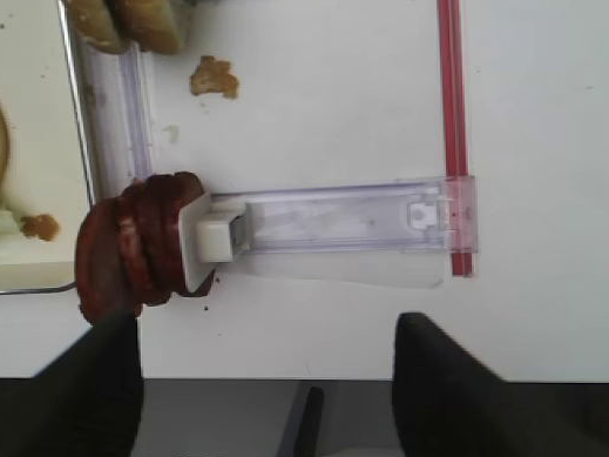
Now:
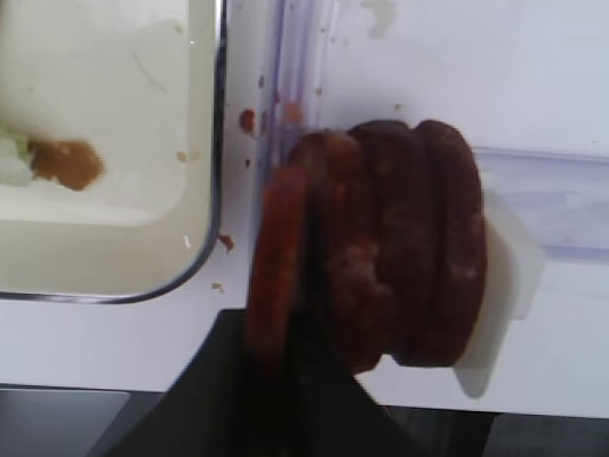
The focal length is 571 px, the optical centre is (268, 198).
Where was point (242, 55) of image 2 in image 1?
[115, 162]
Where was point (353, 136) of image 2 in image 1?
[144, 182]
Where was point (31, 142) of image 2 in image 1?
[23, 217]
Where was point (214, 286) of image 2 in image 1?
hidden
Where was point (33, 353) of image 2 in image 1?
[35, 351]
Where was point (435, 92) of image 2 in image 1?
[210, 166]
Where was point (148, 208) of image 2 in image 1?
hidden
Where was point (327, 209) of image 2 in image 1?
[116, 208]
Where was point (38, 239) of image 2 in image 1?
[29, 269]
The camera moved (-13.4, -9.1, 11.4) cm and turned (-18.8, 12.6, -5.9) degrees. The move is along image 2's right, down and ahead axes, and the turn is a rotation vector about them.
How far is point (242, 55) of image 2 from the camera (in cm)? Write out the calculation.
In image 1: (115, 162)
Lens distortion: small
Without the rotation = (115, 162) rotated by (18.8, -12.6, 5.9) degrees = (-36, -78)
Shift in x = -36 - 242 = -278 px
Pixels from centre = -36 - 268 = -304 px
Depth = (focal length × move right - pixels from centre × move ahead) / shift = (571 × (-13.4) - (-304) × 11.4) / (-278) = (-7651.4 - (-3465.6)) / (-278) = -4185.8 / (-278) = 15.1 cm
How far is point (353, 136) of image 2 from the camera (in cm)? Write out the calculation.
In image 1: (144, 182)
Lens distortion: small
Without the rotation = (144, 182) rotated by (18.8, -12.6, 5.9) degrees = (1, -47)
Shift in x = 1 - 353 = -352 px
Pixels from centre = 1 - 268 = -267 px
Depth = (focal length × move right - pixels from centre × move ahead) / shift = (571 × (-13.4) - (-267) × 11.4) / (-352) = (-7651.4 - (-3043.8)) / (-352) = -4607.6 / (-352) = 13.1 cm
